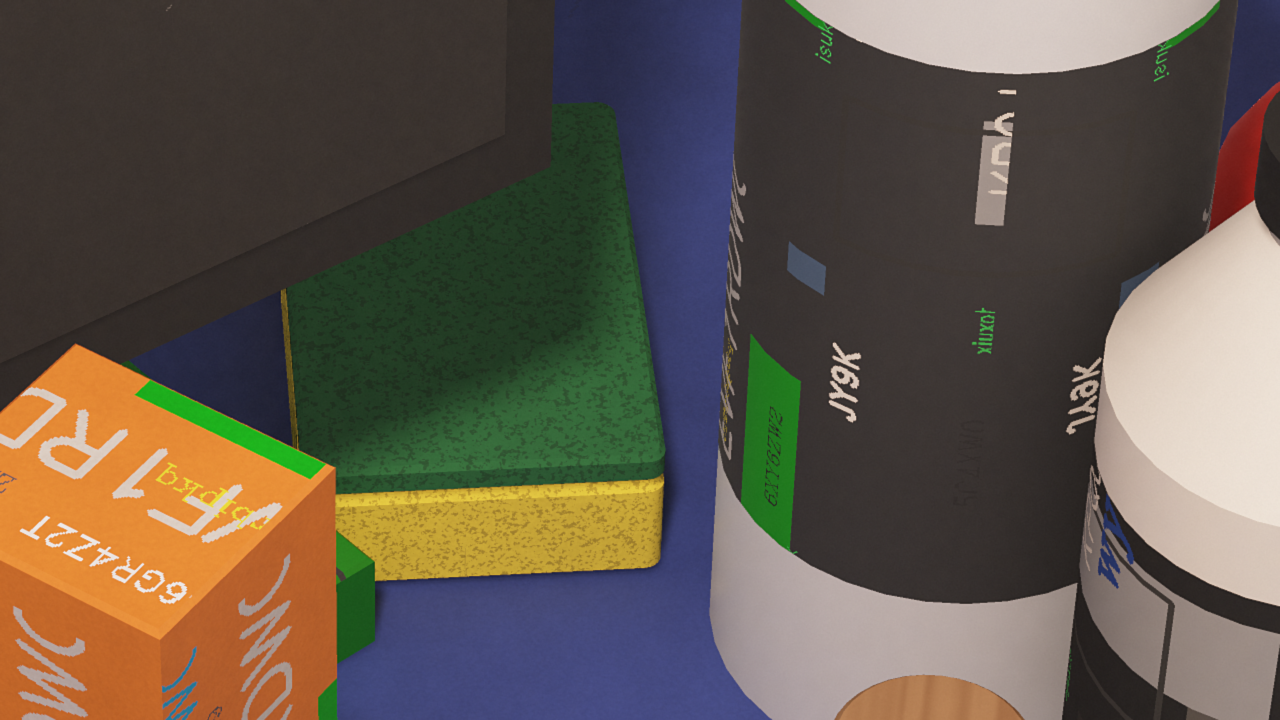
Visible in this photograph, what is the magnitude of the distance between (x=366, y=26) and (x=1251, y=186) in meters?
0.224

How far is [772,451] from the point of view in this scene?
91.7 centimetres

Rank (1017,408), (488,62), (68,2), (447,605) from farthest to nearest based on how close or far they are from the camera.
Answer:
(447,605) > (1017,408) > (488,62) > (68,2)

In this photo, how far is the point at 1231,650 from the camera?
2.797 ft

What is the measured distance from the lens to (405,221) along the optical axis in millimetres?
844

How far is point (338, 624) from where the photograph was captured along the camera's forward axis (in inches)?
37.53

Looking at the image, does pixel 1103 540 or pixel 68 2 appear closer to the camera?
pixel 68 2

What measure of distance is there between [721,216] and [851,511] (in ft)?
0.483

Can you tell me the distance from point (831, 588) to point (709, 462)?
8.0cm

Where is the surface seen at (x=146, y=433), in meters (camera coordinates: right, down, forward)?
(-0.063, 0.009, 0.730)

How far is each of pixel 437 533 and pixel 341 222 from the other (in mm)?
140

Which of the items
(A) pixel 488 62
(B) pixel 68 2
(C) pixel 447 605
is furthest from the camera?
(C) pixel 447 605

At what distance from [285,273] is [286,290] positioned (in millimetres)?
158

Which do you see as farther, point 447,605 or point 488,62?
point 447,605

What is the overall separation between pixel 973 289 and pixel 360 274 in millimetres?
154

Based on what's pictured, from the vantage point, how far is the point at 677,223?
3.432ft

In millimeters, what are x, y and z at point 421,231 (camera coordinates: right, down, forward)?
(-38, -22, 1000)

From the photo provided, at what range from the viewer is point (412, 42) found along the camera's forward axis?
2.695ft

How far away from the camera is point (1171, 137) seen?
867mm

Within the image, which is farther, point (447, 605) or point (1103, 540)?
point (447, 605)

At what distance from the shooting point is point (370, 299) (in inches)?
38.84

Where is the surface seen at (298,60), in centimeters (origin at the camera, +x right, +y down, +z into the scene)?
(-4.8, -4.2, 80.9)

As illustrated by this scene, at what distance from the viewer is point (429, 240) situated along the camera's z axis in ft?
3.275
